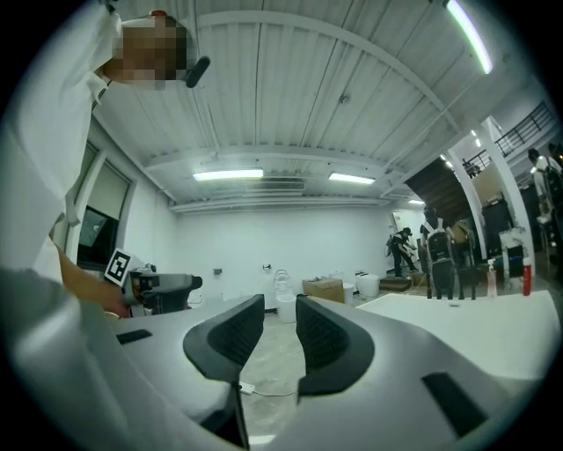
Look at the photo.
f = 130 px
<question>Which is at a greater distance from the camera, the spot at (374, 166) or the spot at (236, 266)?</question>
<answer>the spot at (236, 266)</answer>
<question>What's the distance from my viewpoint to the spot at (185, 262)?</question>
<answer>2.77 m</answer>
<question>Using depth, how far is the spot at (276, 209) from the spot at (267, 290)?</question>
<answer>2.01 m</answer>
<question>Could you work out the distance between the spot at (185, 262) and the spot at (289, 130)?</question>
<answer>3.53 m</answer>
